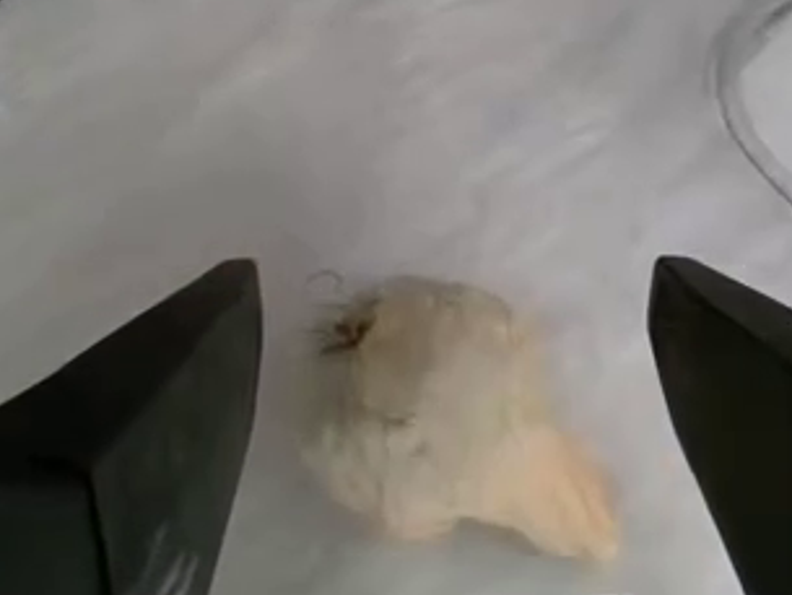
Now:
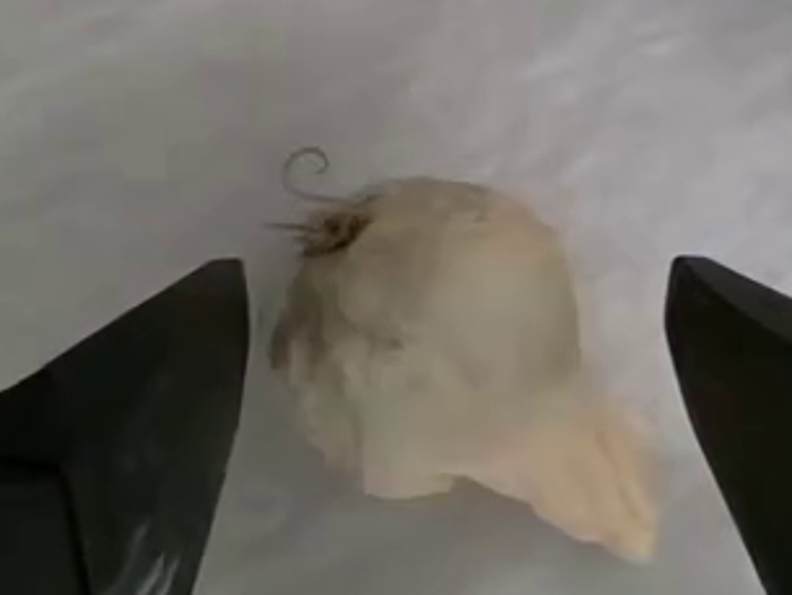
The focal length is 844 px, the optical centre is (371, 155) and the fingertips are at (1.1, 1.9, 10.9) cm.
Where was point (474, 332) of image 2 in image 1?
[462, 403]
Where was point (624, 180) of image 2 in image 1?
[571, 253]
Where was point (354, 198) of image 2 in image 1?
[357, 303]
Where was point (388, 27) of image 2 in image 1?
[362, 139]
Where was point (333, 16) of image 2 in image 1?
[315, 134]
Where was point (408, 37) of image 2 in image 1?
[381, 146]
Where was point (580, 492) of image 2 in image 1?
[553, 512]
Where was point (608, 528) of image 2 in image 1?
[579, 541]
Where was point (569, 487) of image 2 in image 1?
[545, 509]
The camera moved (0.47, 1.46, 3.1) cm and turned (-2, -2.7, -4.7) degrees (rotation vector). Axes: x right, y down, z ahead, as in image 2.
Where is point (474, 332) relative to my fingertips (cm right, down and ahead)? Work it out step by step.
Match in image 1: (462, 403)
Lens distortion: small
Corrected for the turn = (462, 403) rotated by (2, 2.7, 4.7) degrees = (482, 381)
Disparity in y = 381 − 332 = 49 px
Pixels from centre = 381 − 155 = 226 px
Depth = (focal length × move down − pixels from centre × move ahead) / disparity = (844 × 1.46 − 226 × 3.1) / 49 = (1232.24 − 700.6) / 49 = 531.64 / 49 = 10.8 cm
Right of the camera = (x − centre x) × depth / focal length = (474 − 371) × 10.8 / 844 = 1.3 cm
Down from the camera = (y − centre y) × depth / focal length = (332 − 155) × 10.8 / 844 = 2.3 cm
From the fingertips = (right, down, depth) − fingertips = (1.3, 2.3, 10.8) − (1.1, 1.9, 10.9) = (0.2, 0.4, -0.1) cm
Would the fingertips close on that exact spot? yes
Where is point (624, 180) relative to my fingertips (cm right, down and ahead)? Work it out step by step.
Match in image 1: (571, 253)
Lens distortion: small
Corrected for the turn = (571, 253) rotated by (2, 2.7, 4.7) degrees = (605, 242)
Disparity in y = 242 − 180 = 62 px
Pixels from centre = 242 − 155 = 87 px
Depth = (focal length × move down − pixels from centre × move ahead) / disparity = (844 × 1.46 − 87 × 3.1) / 62 = (1232.24 − 269.7) / 62 = 962.54 / 62 = 15.5 cm
Right of the camera = (x − centre x) × depth / focal length = (624 − 371) × 15.5 / 844 = 4.6 cm
Down from the camera = (y − centre y) × depth / focal length = (180 − 155) × 15.5 / 844 = 0.5 cm
From the fingertips = (right, down, depth) − fingertips = (4.6, 0.5, 15.5) − (1.1, 1.9, 10.9) = (3.5, -1.4, 4.6) cm
Would the fingertips close on that exact spot? no
